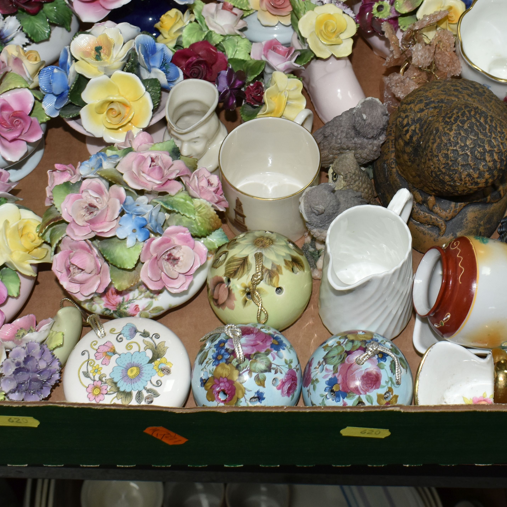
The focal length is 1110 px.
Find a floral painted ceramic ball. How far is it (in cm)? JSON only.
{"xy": [357, 372], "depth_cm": 66.7}
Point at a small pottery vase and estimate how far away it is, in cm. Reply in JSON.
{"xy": [498, 295], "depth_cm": 67.3}
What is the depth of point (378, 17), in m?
0.795
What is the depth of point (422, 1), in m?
0.790
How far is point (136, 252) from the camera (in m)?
0.702
